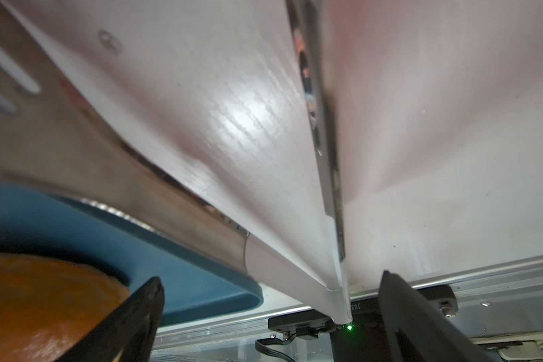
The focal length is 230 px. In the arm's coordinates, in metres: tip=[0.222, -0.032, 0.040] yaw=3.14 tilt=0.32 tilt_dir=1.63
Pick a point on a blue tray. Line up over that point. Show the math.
Blue tray: at (11, 220)
Spot straight below the gripper: (272, 214)
Offset right in the picture ≈ -0.134 m
Offset up in the picture ≈ 0.001 m
Picture right, in the arm's axes = (cos(yaw), sin(yaw)) = (cos(3.14), sin(3.14)) = (-1.000, 0.002)
Picture up, in the arm's axes = (-sin(yaw), cos(yaw)) = (-0.002, -1.000)
Move = offset right × picture right + offset up × picture up = -0.134 × (-1.000, 0.002) + 0.001 × (-0.002, -1.000) = (0.134, -0.001) m
Target = tip + move = (0.222, -0.032) + (0.134, -0.001) = (0.356, -0.033) m
Distance to move = √(0.134² + (-0.001)²) = 0.134 m
Lined up to begin with (within 0.02 m)? 0.134 ≥ 0.02, so no
